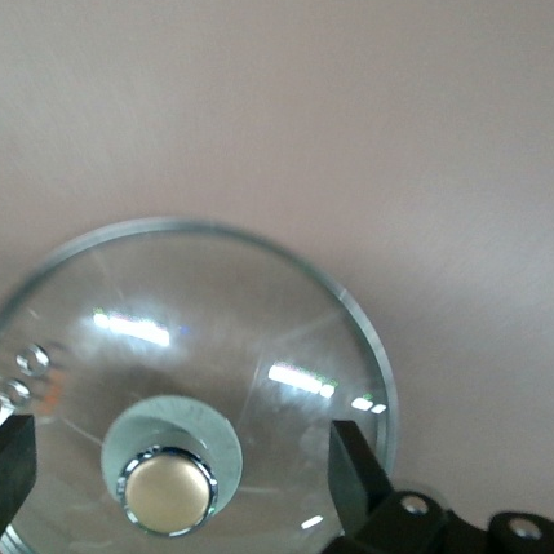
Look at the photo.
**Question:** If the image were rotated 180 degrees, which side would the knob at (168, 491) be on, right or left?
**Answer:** right

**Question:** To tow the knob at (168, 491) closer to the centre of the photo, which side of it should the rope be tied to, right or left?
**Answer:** right

